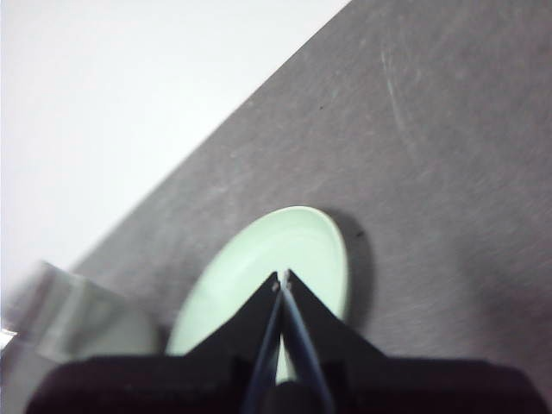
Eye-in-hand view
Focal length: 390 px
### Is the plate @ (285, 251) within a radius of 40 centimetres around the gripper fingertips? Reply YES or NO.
YES

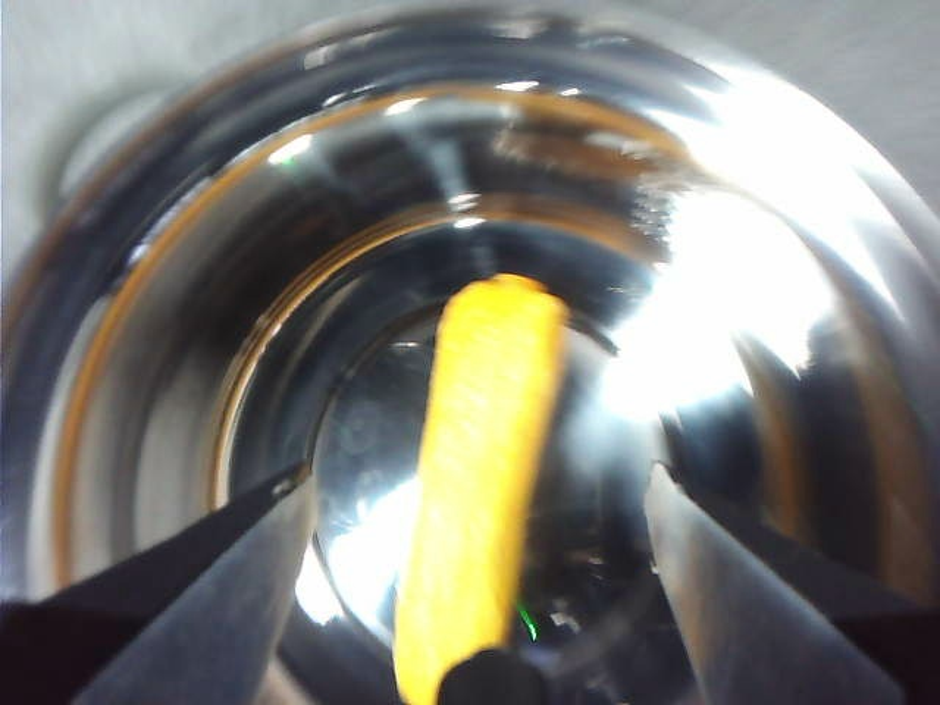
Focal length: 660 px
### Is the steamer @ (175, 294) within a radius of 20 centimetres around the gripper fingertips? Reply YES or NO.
YES

